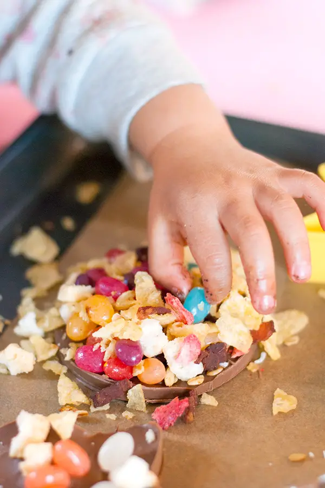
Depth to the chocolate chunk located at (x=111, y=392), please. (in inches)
14.1 inches
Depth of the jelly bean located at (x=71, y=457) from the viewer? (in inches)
12.6 inches
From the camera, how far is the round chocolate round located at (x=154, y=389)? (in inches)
14.1 inches
